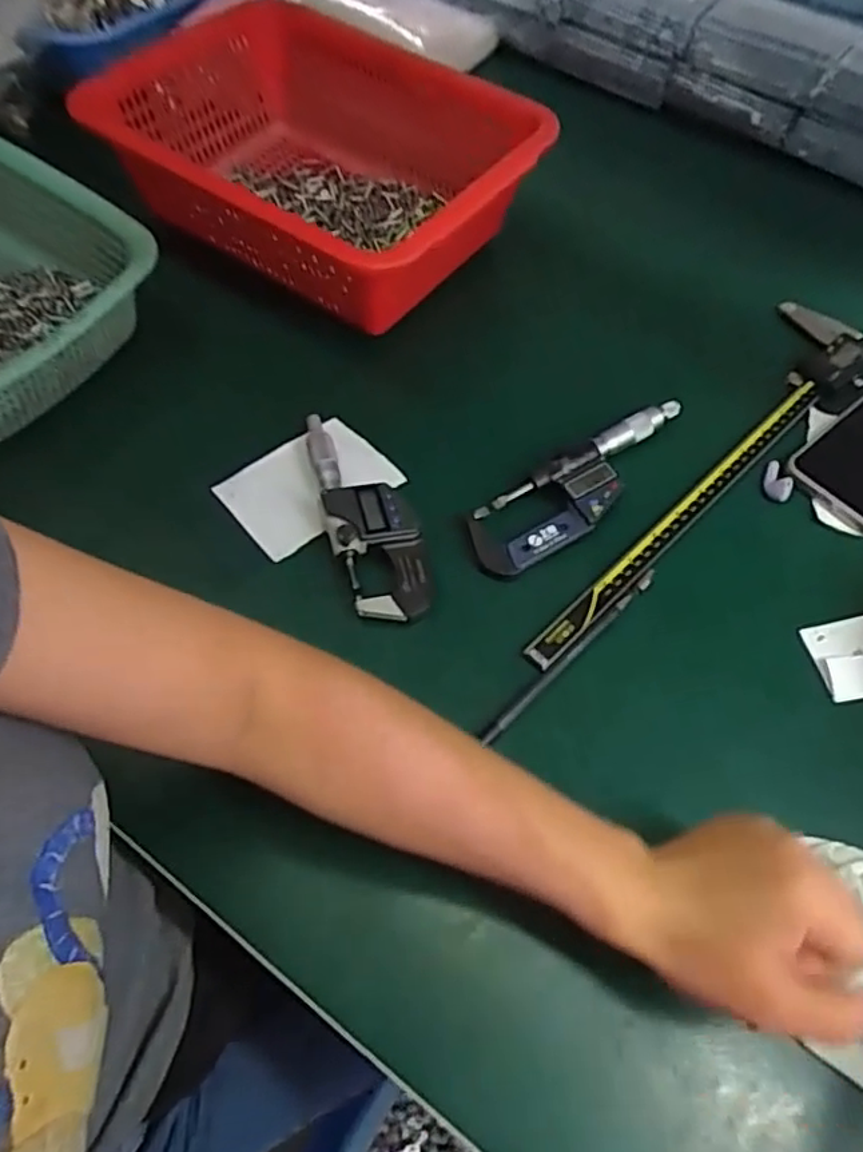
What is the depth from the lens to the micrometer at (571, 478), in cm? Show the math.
Edge pixels: (471, 545), (681, 412)
True size parallel to the image plane: about 16.1 cm
Size in the image = sqrt((681 - 471)^2 + (545 - 412)^2) = 249 px
Focal length: about 760 px
Depth = focal length * true size / size in the image = 760 * 16.1 / 249 = 49.1 cm
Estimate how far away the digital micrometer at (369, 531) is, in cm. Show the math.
Edge pixels: (318, 416), (388, 621)
True size parallel to the image plane: about 13.4 cm
Size in the image = sqrt((388 - 318)^2 + (621 - 416)^2) = 217 px
Depth = focal length * true size / size in the image = 760 * 13.4 / 217 = 46.9 cm
